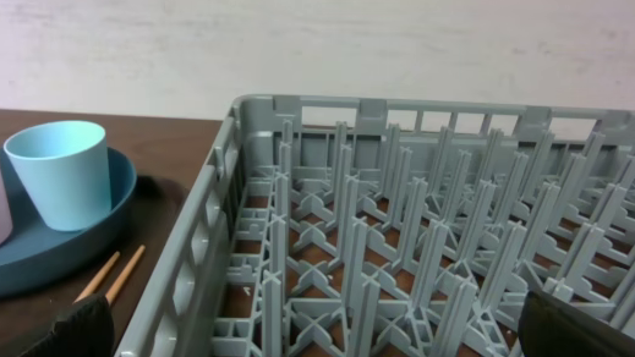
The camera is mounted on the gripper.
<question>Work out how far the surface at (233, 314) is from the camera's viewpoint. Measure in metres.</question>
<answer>0.30 m</answer>
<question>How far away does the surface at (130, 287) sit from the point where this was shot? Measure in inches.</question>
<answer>12 in</answer>
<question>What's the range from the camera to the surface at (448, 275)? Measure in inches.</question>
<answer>12 in</answer>
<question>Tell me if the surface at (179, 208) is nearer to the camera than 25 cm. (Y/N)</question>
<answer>N</answer>
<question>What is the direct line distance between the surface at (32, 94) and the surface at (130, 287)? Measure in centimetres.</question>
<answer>46 cm</answer>
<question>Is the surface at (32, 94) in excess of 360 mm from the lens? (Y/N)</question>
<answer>Y</answer>
